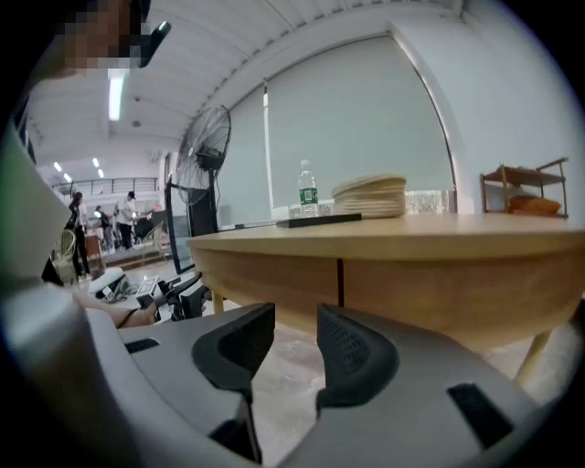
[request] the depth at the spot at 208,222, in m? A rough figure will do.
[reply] about 1.88 metres
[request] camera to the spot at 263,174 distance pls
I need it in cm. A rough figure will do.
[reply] about 168 centimetres
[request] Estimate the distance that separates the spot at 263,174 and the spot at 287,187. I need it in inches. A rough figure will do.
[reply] about 17 inches
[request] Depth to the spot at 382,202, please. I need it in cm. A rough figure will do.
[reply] about 26 centimetres
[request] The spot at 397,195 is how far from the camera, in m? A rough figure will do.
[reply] about 0.25 metres
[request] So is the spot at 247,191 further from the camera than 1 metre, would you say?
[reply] yes
